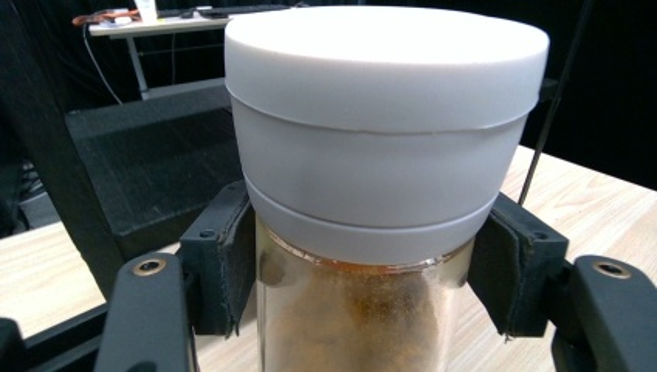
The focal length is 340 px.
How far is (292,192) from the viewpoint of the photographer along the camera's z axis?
67mm

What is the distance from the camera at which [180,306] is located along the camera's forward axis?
5.9 centimetres

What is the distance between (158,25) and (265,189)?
155.3 cm

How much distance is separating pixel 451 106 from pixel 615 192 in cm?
47.8

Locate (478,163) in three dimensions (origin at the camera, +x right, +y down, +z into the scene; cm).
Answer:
(2.8, -0.4, 6.2)

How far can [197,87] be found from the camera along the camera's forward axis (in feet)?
6.191

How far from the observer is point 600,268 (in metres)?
0.067

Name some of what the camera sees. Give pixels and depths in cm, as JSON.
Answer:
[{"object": "white lid", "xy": [385, 93], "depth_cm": 5.2}]

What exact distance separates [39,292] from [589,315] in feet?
1.192

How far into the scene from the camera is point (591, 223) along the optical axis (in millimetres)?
352

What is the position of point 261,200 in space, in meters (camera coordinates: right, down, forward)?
(-0.015, 0.003, 0.075)

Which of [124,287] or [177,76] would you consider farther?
[177,76]

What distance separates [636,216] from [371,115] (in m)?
0.450

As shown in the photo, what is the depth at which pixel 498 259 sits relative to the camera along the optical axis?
0.269 feet

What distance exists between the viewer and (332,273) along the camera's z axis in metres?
0.073

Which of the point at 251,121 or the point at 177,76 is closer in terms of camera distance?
the point at 251,121

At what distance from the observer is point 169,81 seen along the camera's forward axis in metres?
1.892
